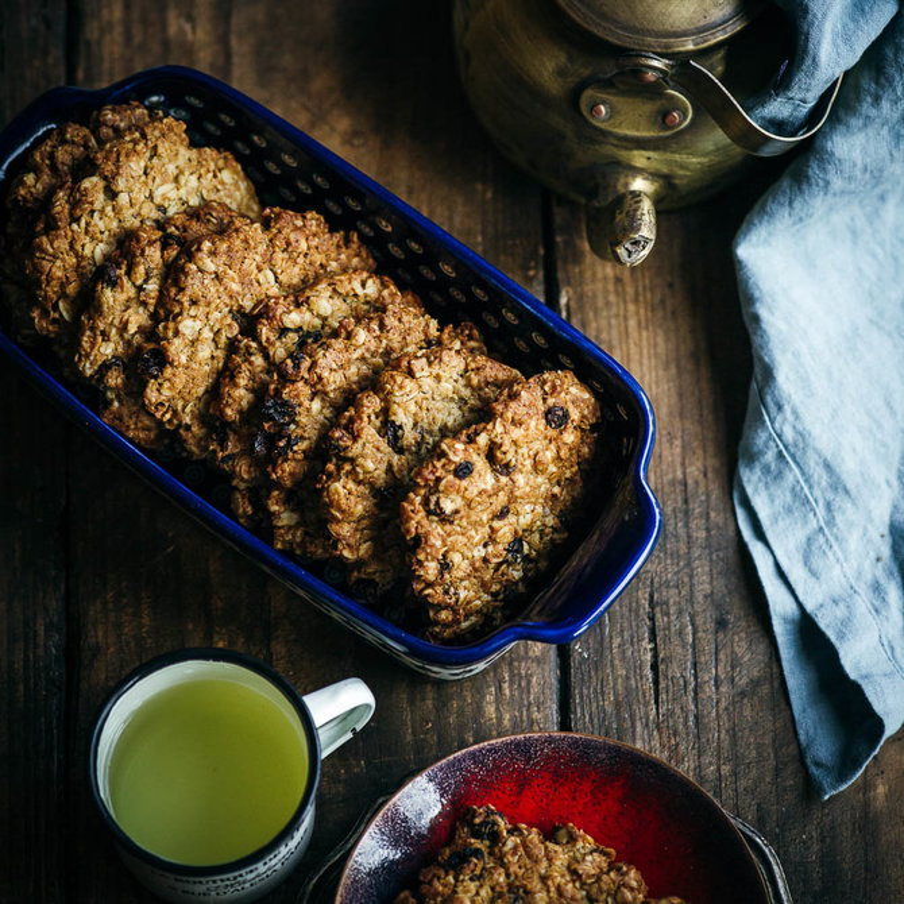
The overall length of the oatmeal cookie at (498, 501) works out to 10.2 centimetres.
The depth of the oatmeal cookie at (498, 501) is 53.8 centimetres.
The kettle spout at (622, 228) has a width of 2.8 centimetres.
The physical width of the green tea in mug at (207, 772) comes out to 7.3 centimetres.
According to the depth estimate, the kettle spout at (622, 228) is 58.2 centimetres from the camera.
